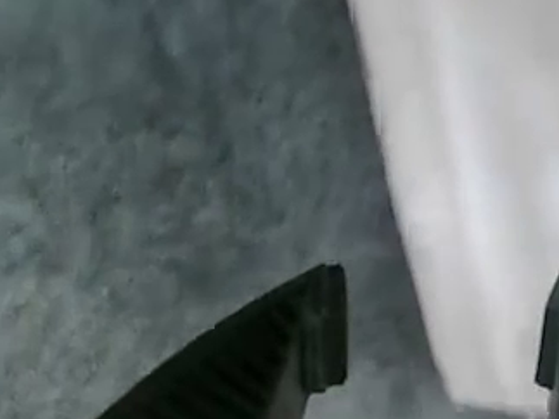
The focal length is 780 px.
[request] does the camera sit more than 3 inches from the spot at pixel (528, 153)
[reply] yes
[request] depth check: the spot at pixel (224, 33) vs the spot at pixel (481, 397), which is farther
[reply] the spot at pixel (481, 397)
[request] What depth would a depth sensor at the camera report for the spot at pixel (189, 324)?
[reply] 7.0 inches
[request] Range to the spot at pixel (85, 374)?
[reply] 7.5 inches
